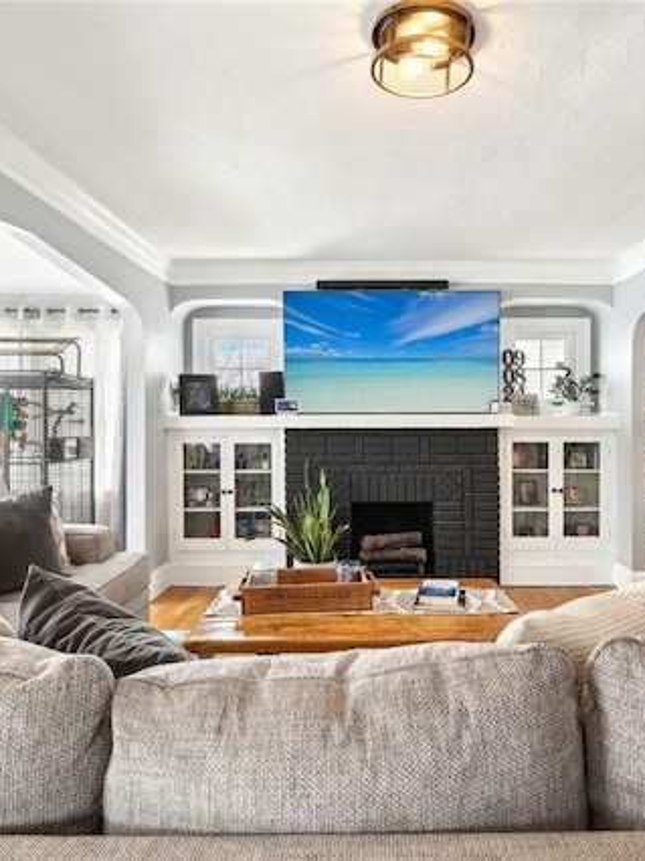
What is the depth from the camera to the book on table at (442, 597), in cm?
256.4
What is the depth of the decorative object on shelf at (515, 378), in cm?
484.4
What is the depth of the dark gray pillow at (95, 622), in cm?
105.1
